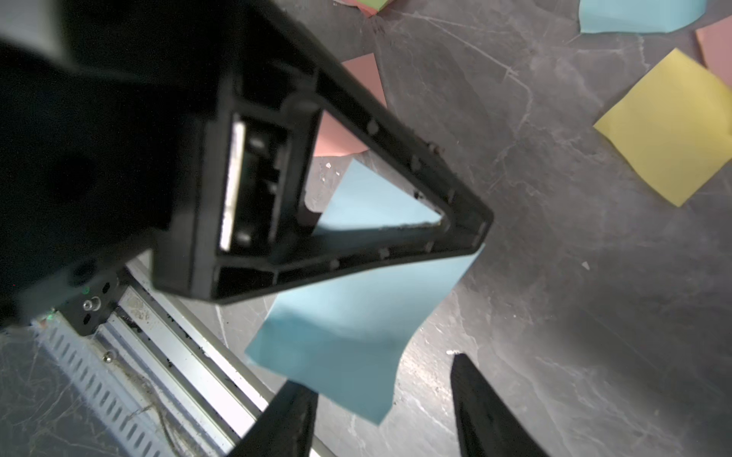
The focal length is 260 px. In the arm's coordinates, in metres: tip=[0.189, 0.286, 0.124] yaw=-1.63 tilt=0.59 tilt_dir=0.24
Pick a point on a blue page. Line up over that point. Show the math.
Blue page: pixel (636, 16)
Spot straight below the gripper: (403, 305)
Error right in the picture: about 0.169 m
Error up in the picture: about 0.199 m
Picture right, in the arm's axes = (cos(yaw), sin(yaw)) = (cos(-1.63), sin(-1.63)) = (-0.059, -0.998)
Picture up, in the arm's axes = (-sin(yaw), cos(yaw)) = (0.998, -0.059)
Move = error right * picture right + error up * picture up = 0.169 * (-0.059, -0.998) + 0.199 * (0.998, -0.059) = (0.189, -0.180) m
Goal = tip + move = (0.189, 0.286) + (0.189, -0.180) = (0.378, 0.106) m
Length of the move = sqrt(0.189^2 + (-0.180)^2) = 0.261 m
Lined up to begin with (within 0.02 m)? 0.261 >= 0.02, so no
